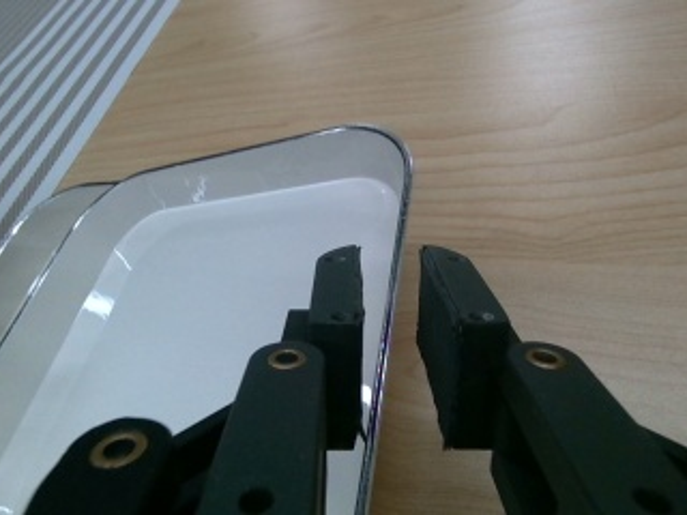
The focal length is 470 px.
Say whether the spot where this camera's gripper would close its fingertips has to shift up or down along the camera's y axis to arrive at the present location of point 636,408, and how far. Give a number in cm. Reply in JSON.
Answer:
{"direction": "down", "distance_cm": 3.5}

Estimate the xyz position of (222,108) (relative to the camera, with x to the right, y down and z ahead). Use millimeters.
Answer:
(-70, -86, 270)

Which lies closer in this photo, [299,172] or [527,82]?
[299,172]

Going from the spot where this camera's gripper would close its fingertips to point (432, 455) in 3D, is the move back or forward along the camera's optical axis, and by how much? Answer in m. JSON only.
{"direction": "forward", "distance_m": 0.025}

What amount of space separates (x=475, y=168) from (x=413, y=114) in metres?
0.048

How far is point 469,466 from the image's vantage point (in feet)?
0.438

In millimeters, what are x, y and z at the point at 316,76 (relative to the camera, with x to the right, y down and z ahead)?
(-15, -103, 264)

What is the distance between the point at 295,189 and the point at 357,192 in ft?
0.090

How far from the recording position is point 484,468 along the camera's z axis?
0.132 m

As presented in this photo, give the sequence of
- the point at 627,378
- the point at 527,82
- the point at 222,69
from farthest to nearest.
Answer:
the point at 222,69 → the point at 527,82 → the point at 627,378

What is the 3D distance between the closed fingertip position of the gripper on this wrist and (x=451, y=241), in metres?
0.075

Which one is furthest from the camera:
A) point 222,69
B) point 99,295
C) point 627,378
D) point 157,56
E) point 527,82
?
point 157,56

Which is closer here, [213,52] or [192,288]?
[192,288]

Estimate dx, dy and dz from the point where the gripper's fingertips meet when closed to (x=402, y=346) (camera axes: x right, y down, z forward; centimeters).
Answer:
(1.0, 2.2, 4.7)

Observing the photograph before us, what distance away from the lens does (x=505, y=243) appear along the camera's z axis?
17.3 centimetres

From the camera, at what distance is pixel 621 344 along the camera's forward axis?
0.468 feet

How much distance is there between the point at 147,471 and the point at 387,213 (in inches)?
5.43

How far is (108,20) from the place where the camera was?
1.265ft

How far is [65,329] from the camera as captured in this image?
189 millimetres

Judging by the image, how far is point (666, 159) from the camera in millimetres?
177

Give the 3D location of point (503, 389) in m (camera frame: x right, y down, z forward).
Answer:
(0.025, 0.021, 0.072)

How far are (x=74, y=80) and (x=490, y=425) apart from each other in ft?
1.231

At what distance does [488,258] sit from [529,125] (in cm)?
7.3

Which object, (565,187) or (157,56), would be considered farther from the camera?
(157,56)

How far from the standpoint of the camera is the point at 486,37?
0.248m

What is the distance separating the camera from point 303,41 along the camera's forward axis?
28.9 centimetres

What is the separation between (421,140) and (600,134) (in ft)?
0.244
